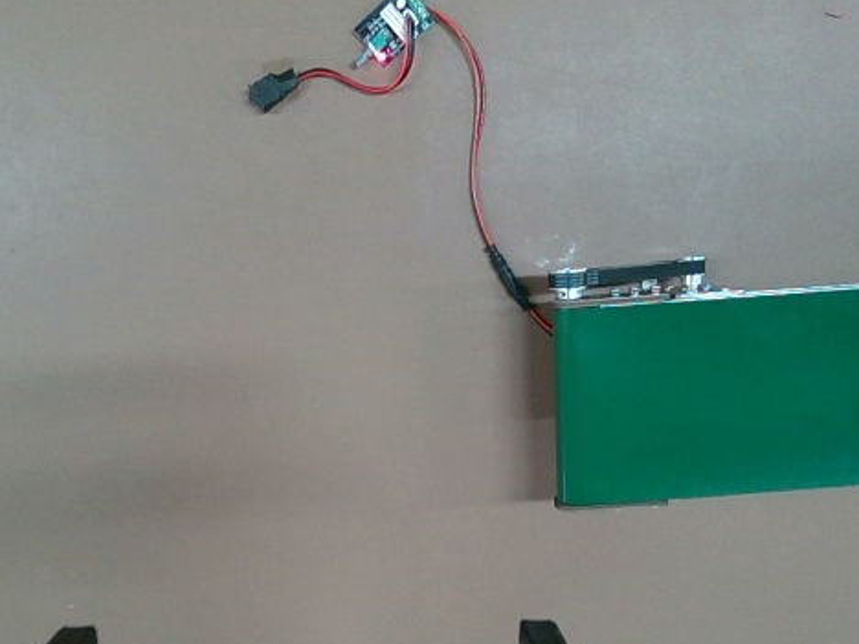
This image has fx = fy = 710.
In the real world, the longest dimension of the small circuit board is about 5.7 cm.
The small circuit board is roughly 3.4 cm across.
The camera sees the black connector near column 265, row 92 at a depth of 53.1 cm.
